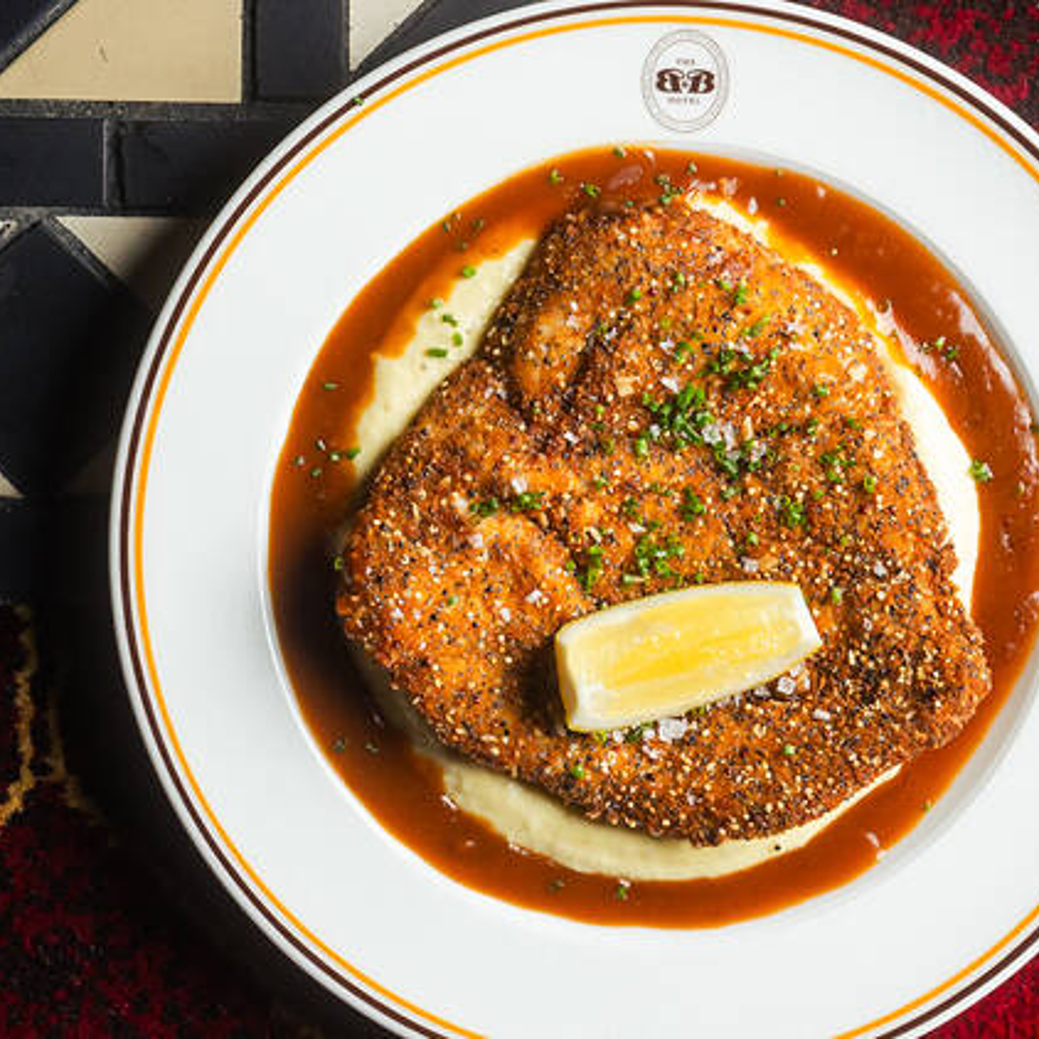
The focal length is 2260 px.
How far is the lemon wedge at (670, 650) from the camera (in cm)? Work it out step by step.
Opposite edges: (557, 683), (814, 619)
Physical size ≈ 7.0 cm
Size in pixels = √((814 - 557)² + (683 - 619)²) = 265 px
Distance = focal length · physical size / size in pixels = 2260 · 7.0 / 265 = 59.7 cm
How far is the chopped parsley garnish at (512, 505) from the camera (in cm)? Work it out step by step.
Opposite edges: (468, 506), (547, 502)
Physical size ≈ 2.1 cm
Size in pixels = √((547 - 468)² + (506 - 502)²) = 79 px
Distance = focal length · physical size / size in pixels = 2260 · 2.1 / 79 = 60.1 cm
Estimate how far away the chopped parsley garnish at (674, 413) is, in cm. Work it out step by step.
Opposite edges: (639, 432), (718, 431)
Physical size ≈ 2.1 cm
Size in pixels = √((718 - 639)² + (432 - 431)²) = 79 px
Distance = focal length · physical size / size in pixels = 2260 · 2.1 / 79 = 60.1 cm
